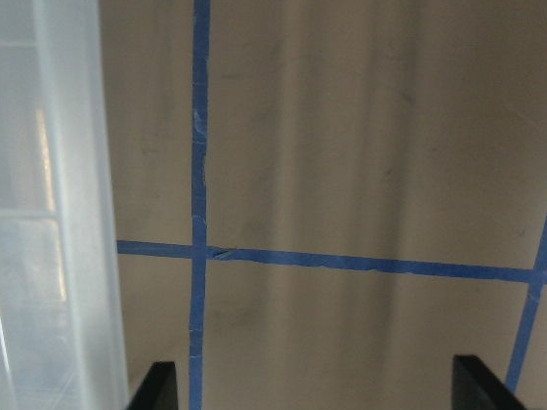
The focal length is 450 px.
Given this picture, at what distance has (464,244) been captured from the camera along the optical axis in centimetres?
31.2

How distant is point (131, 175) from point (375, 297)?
0.625ft

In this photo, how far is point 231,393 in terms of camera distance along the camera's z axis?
353 mm

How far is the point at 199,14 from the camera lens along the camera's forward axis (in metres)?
0.276

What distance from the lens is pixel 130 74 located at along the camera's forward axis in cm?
28.7

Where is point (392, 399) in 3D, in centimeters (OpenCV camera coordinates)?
(9.2, 15.1, 35.0)

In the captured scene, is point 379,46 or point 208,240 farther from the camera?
point 208,240

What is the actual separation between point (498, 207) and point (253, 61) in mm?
189

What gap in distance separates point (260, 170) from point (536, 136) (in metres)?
0.180

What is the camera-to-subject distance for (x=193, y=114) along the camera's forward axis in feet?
0.961

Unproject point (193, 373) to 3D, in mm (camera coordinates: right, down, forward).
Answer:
(-61, 129, 349)

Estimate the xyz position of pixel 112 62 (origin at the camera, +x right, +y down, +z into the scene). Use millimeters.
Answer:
(-101, -89, 285)

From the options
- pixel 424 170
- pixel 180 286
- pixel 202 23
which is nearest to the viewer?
pixel 202 23

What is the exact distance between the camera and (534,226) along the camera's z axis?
30.7cm

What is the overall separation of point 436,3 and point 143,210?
0.228 metres

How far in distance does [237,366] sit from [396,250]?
0.148 metres

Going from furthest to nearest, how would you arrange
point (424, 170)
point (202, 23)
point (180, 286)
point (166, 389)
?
point (180, 286), point (424, 170), point (202, 23), point (166, 389)

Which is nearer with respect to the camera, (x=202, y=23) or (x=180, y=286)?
(x=202, y=23)

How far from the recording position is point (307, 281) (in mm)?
324

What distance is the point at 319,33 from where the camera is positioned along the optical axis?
0.908 ft

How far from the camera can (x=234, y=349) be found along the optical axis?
342 millimetres

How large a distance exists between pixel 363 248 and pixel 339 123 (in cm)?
8.8
